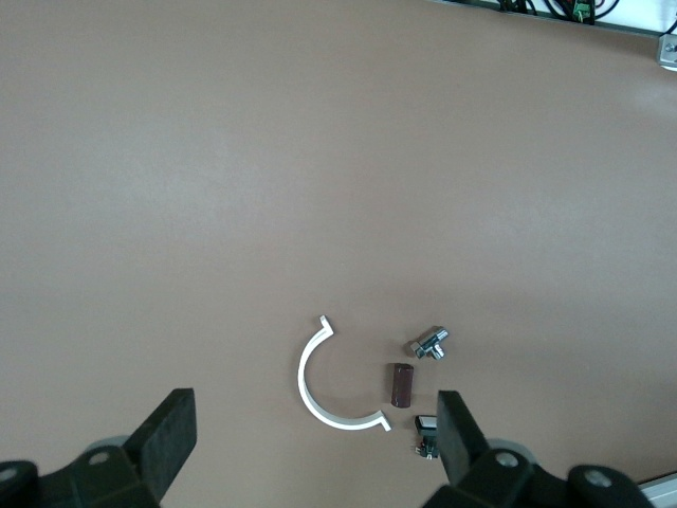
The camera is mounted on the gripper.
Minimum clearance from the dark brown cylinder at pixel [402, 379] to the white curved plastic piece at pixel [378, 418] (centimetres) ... 2cm
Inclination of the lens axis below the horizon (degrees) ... 86°
